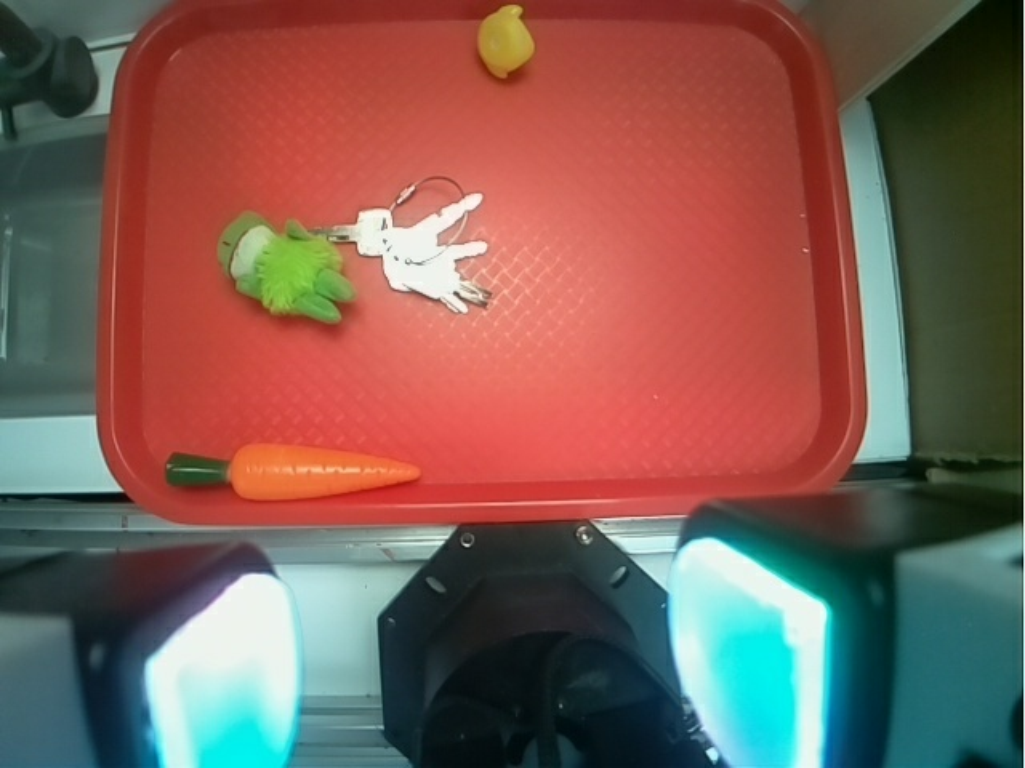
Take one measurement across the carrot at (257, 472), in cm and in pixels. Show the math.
Real size ≈ 12.7 cm
Edge pixels: (165, 472), (418, 472)
Apparent size = 418 − 165 = 253 px
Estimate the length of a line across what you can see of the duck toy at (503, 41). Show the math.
Real size ≈ 3.0 cm
Edge pixels: (477, 51), (529, 33)
Apparent size = √((529 − 477)² + (51 − 33)²) = 55 px
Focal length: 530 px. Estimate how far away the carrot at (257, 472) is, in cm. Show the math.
Depth = focal length × real size / apparent size = 530 × 12.7 / 253 = 26.6 cm
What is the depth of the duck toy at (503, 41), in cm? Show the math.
Depth = focal length × real size / apparent size = 530 × 3.0 / 55 = 28.9 cm
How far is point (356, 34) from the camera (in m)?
0.294
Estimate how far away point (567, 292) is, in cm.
29.0
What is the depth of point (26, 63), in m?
0.259
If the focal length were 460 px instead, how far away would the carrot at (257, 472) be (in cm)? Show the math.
Depth = focal length × real size / apparent size = 460 × 12.7 / 253 = 23.1 cm
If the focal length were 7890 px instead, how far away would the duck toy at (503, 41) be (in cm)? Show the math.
Depth = focal length × real size / apparent size = 7890 × 3.0 / 55 = 430.4 cm
